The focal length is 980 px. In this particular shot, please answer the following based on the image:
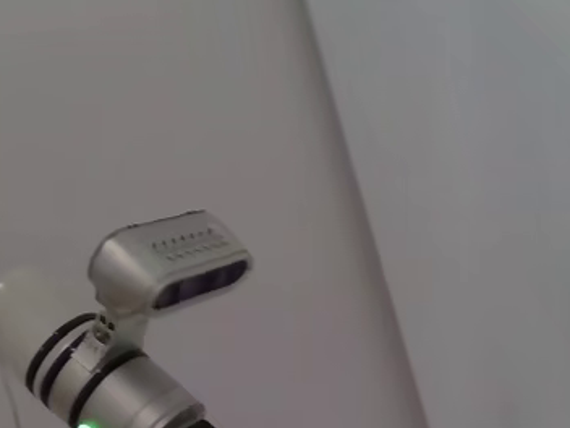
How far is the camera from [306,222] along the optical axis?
94.7cm

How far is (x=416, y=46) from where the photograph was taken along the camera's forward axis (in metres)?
0.805

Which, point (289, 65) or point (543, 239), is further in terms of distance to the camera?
point (289, 65)

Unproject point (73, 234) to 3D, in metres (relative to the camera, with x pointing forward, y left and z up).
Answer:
(0.865, 0.186, -0.018)

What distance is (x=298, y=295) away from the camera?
935mm

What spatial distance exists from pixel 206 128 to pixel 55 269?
7.54 inches

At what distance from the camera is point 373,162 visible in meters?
0.915

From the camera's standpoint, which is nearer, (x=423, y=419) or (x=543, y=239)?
(x=543, y=239)

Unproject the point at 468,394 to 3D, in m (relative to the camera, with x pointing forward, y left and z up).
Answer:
(0.865, -0.164, -0.161)

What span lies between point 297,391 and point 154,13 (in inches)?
14.77

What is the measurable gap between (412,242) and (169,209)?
0.224 metres

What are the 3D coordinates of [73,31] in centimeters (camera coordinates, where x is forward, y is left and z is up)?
(88.5, 18.8, 16.1)

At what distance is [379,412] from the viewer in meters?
0.948

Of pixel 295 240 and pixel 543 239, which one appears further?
pixel 295 240

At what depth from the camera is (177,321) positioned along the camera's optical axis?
888 millimetres

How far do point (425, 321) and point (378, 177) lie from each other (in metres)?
0.141

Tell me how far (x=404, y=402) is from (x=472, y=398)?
11.2cm

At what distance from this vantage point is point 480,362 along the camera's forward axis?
837 mm

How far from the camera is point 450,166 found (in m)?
0.804

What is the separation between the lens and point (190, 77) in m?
0.921

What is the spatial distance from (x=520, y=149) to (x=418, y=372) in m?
0.300
